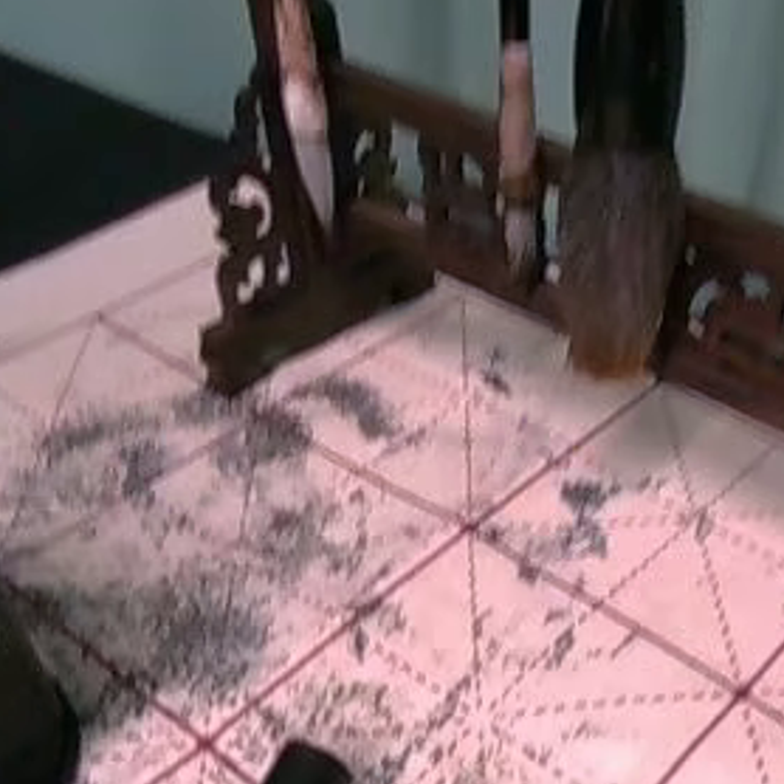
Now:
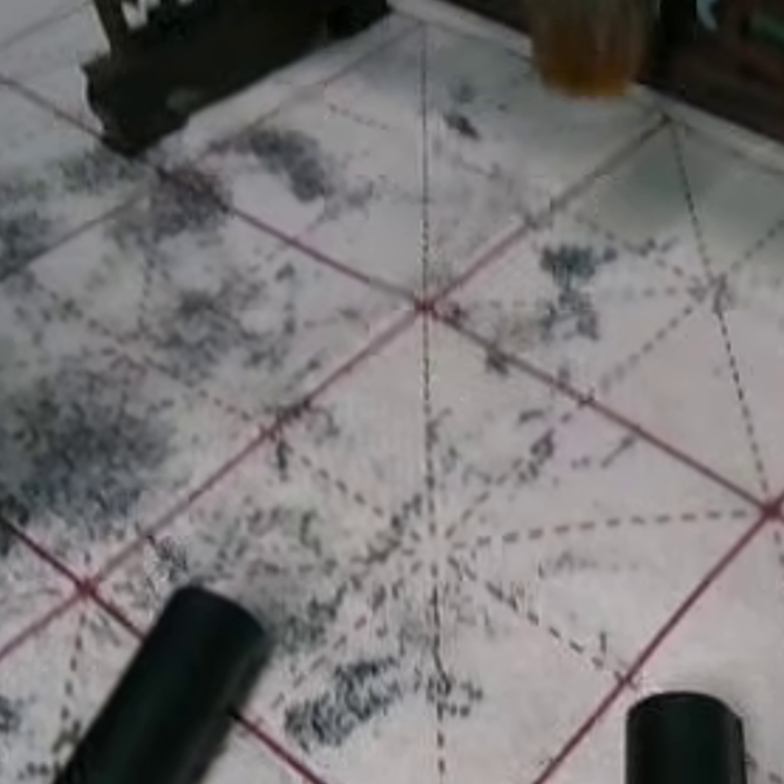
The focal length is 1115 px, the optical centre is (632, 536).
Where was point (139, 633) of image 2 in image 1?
[250, 779]
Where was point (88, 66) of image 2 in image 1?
[204, 329]
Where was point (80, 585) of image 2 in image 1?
[200, 740]
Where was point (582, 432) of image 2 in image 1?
[595, 629]
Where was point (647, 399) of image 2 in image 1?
[645, 604]
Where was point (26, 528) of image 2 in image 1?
[156, 695]
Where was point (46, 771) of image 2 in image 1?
out of view
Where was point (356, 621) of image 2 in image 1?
[420, 774]
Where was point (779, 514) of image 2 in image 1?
[748, 696]
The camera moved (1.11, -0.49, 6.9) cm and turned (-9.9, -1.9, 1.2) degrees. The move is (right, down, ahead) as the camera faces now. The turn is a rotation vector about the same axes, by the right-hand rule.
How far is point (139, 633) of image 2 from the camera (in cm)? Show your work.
Match in image 1: (250, 779)
Lens distortion: small
With the camera's turn undone = (250, 779) rotated by (9.9, 1.9, -1.2) degrees = (302, 588)
Disparity in x = 302 - 139 = 163 px
Pixels from centre = 302 - 632 = -330 px
Depth = (focal length * move right - pixels from centre * move ahead) / disparity = (1115 * 1.11 - (-330) * 6.9) / 163 = (1237.65 - (-2277)) / 163 = 3514.65 / 163 = 21.6 cm
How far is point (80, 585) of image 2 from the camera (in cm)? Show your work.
Match in image 1: (200, 740)
Lens distortion: small
With the camera's turn undone = (200, 740) rotated by (9.9, 1.9, -1.2) degrees = (251, 552)
Disparity in x = 251 - 80 = 171 px
Pixels from centre = 251 - 632 = -381 px
Depth = (focal length * move right - pixels from centre * move ahead) / disparity = (1115 * 1.11 - (-381) * 6.9) / 171 = (1237.65 - (-2628.9)) / 171 = 3866.55 / 171 = 22.6 cm
